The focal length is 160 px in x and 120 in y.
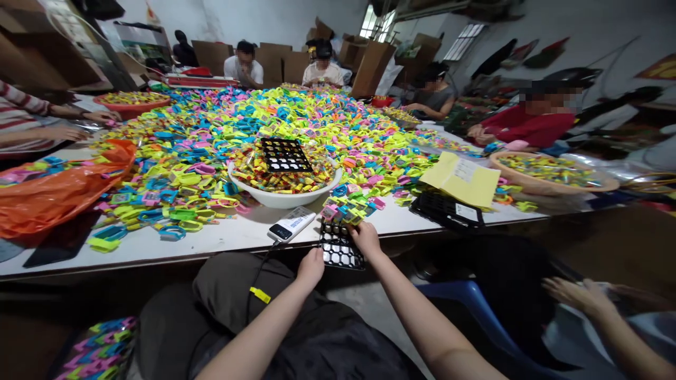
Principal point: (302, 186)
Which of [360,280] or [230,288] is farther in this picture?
[360,280]

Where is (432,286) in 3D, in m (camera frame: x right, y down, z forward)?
(0.685, 0.694, 0.863)

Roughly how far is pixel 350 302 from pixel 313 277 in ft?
2.264

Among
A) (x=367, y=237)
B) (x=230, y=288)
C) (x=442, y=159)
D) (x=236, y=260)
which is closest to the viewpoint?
(x=230, y=288)

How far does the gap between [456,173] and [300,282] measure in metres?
0.781

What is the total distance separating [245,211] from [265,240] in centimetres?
13.2

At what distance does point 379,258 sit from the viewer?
1.213 feet

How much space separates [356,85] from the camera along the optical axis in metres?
1.717

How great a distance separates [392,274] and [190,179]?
608 mm

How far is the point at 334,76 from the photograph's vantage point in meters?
2.028

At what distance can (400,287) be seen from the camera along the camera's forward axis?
12.62 inches

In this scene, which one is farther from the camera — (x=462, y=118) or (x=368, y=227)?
(x=462, y=118)

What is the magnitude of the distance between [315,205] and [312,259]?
254 millimetres

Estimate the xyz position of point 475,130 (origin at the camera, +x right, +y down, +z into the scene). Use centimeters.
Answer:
(129.9, -56.8, 122.6)

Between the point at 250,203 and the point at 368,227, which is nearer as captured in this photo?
the point at 368,227

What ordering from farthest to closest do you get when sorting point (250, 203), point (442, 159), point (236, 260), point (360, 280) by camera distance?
point (360, 280) → point (442, 159) → point (250, 203) → point (236, 260)

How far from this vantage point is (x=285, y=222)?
1.528 feet

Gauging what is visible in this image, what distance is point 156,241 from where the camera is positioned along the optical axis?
1.390ft

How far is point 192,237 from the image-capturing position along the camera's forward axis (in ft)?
1.448

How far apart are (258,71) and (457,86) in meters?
5.058

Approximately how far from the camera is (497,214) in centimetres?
64.8

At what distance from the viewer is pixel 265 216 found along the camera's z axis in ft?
1.666

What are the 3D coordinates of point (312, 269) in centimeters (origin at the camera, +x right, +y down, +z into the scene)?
(2.4, 24.7, 37.1)
